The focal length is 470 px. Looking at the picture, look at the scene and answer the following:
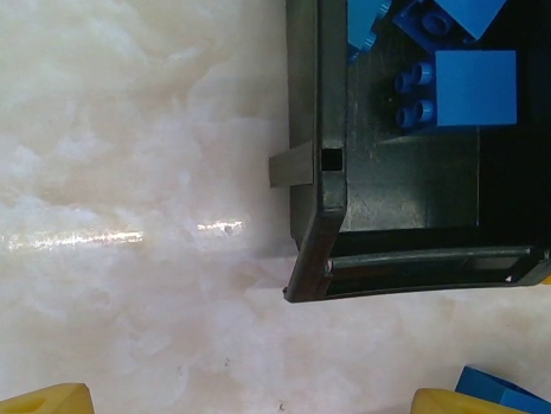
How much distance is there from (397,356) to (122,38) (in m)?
0.204

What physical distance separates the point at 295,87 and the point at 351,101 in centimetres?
3.7

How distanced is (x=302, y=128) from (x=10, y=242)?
0.449 ft

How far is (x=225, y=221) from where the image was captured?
0.721 ft

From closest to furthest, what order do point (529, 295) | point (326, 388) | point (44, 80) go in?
point (44, 80)
point (326, 388)
point (529, 295)

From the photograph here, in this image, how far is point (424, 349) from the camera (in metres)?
0.243

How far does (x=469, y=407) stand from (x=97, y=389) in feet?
0.586

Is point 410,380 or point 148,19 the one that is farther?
point 410,380

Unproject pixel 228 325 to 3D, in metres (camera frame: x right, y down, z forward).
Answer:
(-0.023, 0.057, 0.220)

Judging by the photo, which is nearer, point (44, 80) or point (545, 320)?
point (44, 80)

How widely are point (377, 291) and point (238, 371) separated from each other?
3.08 inches

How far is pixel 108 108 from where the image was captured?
0.208m

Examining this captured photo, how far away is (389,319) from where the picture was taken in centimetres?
23.9

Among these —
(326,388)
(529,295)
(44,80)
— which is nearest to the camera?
(44,80)

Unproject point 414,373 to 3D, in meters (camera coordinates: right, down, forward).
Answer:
(0.072, 0.087, 0.242)

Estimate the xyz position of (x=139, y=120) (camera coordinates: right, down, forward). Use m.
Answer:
(-0.062, -0.039, 0.211)

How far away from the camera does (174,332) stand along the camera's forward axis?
21.5cm

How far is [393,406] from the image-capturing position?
24.0 cm

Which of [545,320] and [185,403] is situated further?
[545,320]

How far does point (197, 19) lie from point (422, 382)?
212 millimetres

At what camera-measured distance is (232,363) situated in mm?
221

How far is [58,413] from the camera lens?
7.4cm

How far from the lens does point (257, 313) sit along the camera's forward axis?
224 mm
